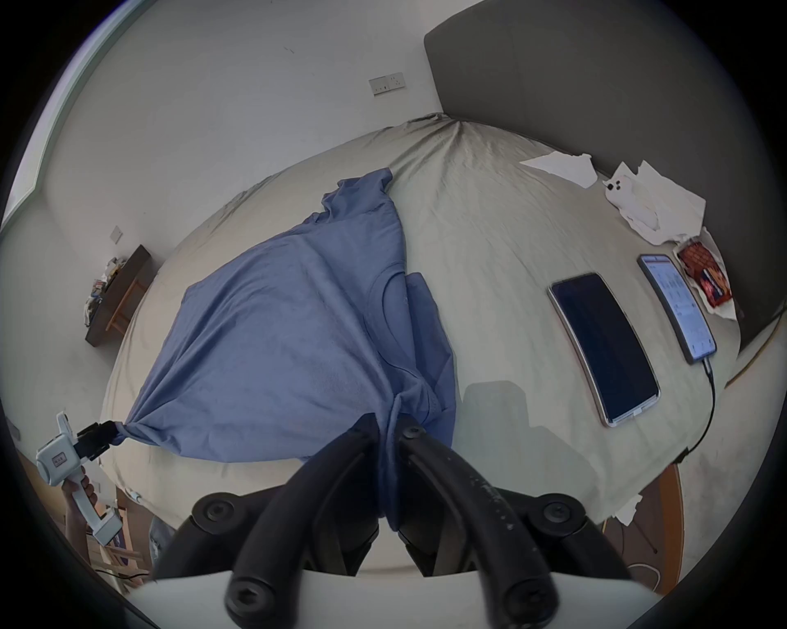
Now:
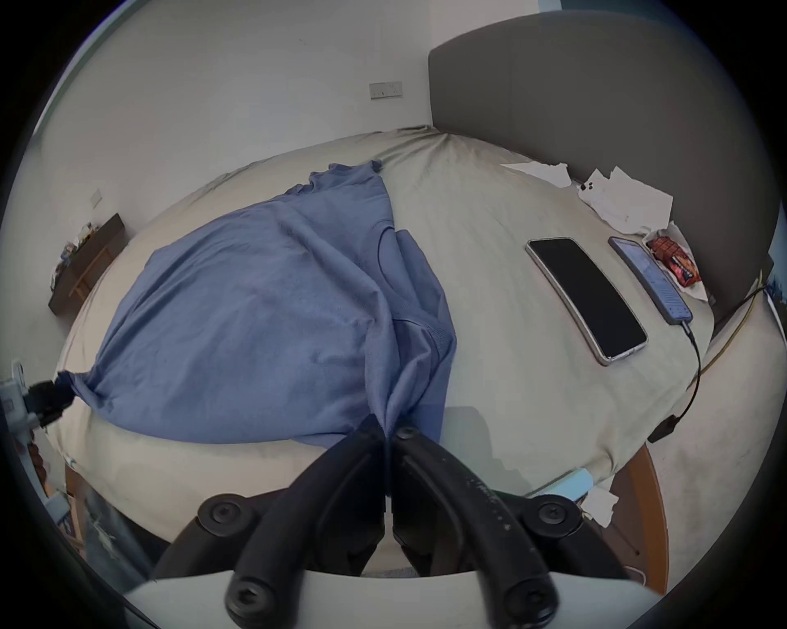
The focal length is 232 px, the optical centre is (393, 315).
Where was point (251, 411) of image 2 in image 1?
hidden
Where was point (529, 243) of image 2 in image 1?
[551, 287]
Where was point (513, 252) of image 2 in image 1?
[533, 301]
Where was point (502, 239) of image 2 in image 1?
[522, 283]
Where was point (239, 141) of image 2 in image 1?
[249, 158]
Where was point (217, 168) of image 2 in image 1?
[232, 187]
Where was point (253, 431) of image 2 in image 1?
hidden
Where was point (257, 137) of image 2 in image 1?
[266, 151]
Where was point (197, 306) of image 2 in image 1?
[239, 368]
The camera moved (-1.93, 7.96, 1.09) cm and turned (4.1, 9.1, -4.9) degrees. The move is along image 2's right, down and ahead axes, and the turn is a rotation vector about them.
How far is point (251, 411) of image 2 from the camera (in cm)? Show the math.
Match in image 1: hidden, so can't triangulate
Estimated depth ~ 13.3 cm
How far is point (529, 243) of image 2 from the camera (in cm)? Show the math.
Match in image 1: (551, 287)
Lens distortion: too large to triangulate
Estimated depth ~ 22.4 cm
